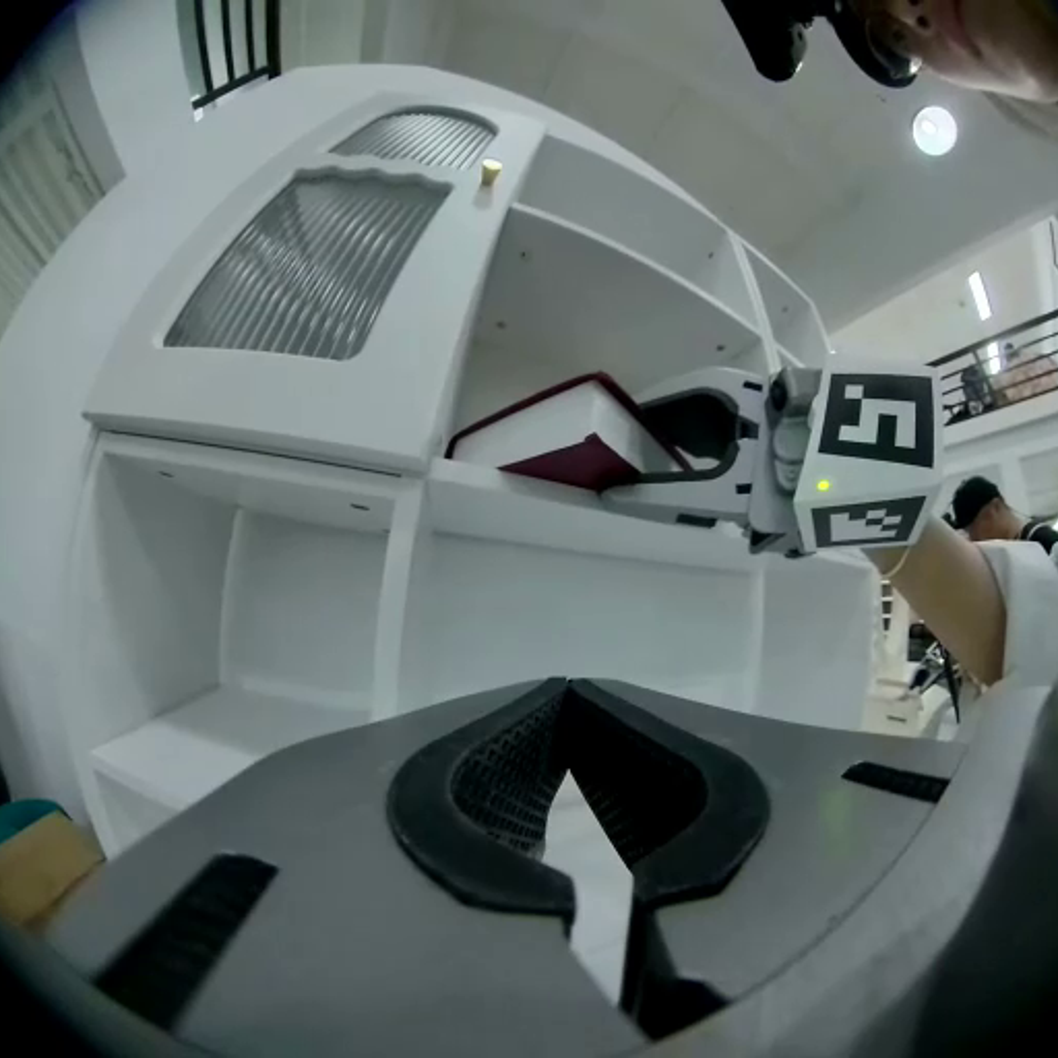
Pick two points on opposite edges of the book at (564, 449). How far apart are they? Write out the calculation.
Physical size ~ 6.4 cm
Edges: (550, 390), (574, 486)
Size in the image = sqrt((574 - 550)**2 + (486 - 390)**2) = 99 px
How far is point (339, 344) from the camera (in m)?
0.162
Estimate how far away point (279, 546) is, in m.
0.319
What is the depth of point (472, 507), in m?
0.253
